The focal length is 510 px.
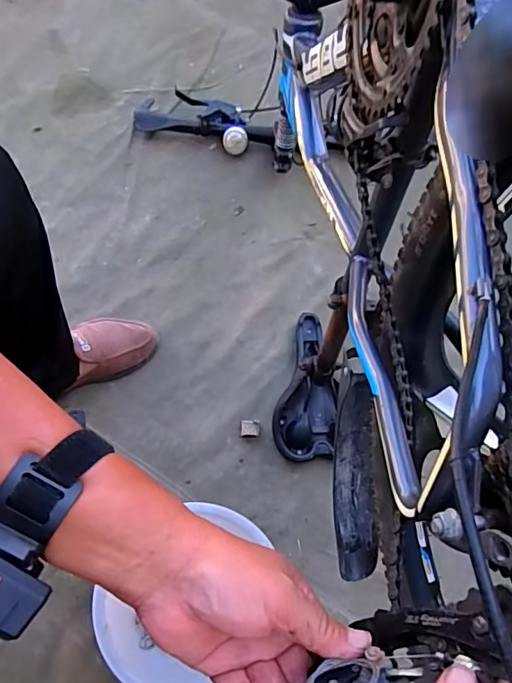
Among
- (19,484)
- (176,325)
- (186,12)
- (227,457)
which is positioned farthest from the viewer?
(186,12)

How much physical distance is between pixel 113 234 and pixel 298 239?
342mm

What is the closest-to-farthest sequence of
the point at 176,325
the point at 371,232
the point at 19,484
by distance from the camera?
the point at 19,484
the point at 371,232
the point at 176,325

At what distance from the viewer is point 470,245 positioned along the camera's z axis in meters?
0.30

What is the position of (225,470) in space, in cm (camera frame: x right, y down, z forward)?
(-4.8, 21.3, 78.4)

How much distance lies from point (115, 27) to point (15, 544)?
1.25m

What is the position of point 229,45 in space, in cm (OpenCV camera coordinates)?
(-5.6, -59.6, 119.4)

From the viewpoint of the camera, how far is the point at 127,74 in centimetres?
116.6

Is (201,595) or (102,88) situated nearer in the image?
(201,595)

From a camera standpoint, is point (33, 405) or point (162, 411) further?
point (162, 411)

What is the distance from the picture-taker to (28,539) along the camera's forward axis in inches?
10.22

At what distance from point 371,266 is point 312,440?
1.014 ft

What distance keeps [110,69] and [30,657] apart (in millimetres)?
1127

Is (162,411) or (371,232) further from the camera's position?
(162,411)

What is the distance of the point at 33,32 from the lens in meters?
1.22

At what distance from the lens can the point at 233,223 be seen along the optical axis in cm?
100.5

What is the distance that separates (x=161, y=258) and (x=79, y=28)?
0.61m

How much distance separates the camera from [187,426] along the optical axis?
0.82 meters

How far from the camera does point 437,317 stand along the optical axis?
1.499 feet

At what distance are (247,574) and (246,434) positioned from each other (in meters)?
0.54

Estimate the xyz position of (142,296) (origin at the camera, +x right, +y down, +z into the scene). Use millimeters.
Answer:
(-201, -67, 926)

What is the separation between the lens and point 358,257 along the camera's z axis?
597 millimetres

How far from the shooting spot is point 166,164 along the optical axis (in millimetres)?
1053
